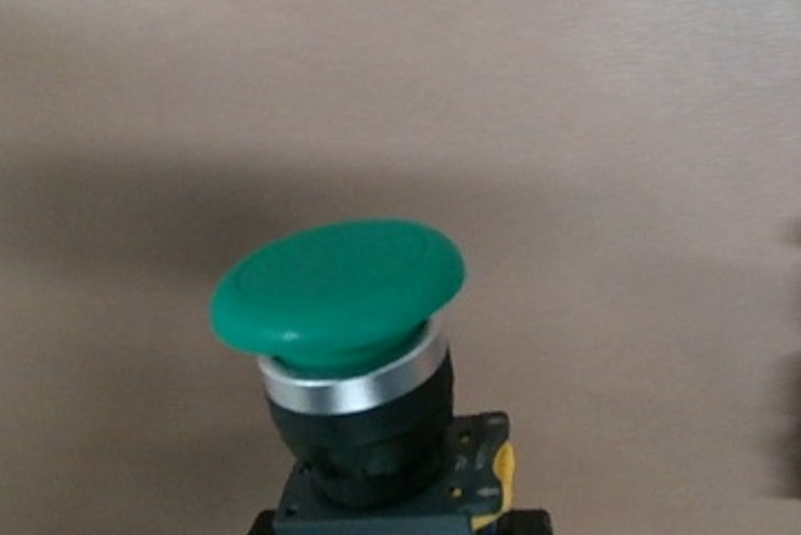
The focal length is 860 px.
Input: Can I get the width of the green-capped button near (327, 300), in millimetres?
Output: 36 mm
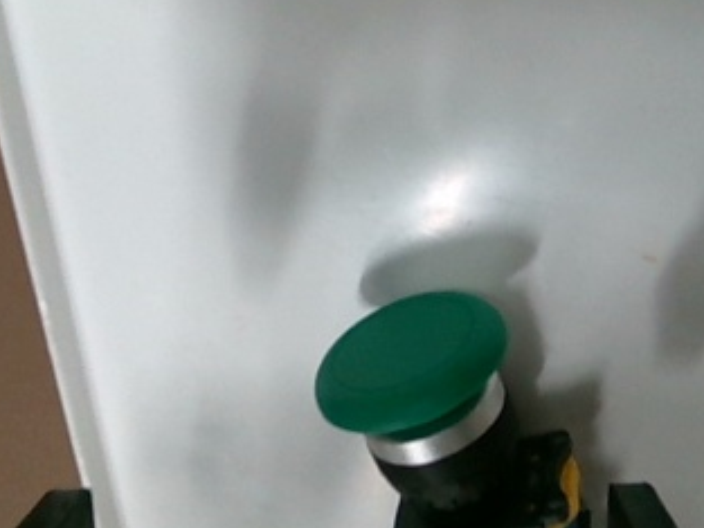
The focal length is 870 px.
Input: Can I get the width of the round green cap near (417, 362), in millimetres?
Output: 40 mm
